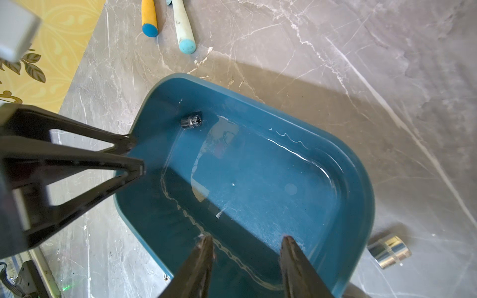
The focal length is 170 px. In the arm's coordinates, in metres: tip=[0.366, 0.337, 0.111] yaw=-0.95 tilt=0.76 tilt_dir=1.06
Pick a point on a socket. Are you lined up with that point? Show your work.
Socket: pixel (191, 121)
Going straight down, the gripper lands at: (276, 217)
Offset right in the picture ≈ -0.107 m
Offset up in the picture ≈ 0.112 m
Picture right, in the arm's axes = (cos(yaw), sin(yaw)) = (cos(-0.95), sin(-0.95)) = (0.582, -0.813)
Picture up, in the arm's axes = (-sin(yaw), cos(yaw)) = (0.813, 0.582)
Move = offset right · picture right + offset up · picture up = -0.107 · (0.582, -0.813) + 0.112 · (0.813, 0.582) = (0.029, 0.152) m
Goal = tip + move = (0.366, 0.337) + (0.029, 0.152) = (0.395, 0.489) m
Length of the move = √(0.029² + 0.152²) = 0.155 m
Lined up (within 0.02 m)? 0.155 ≥ 0.02, so no
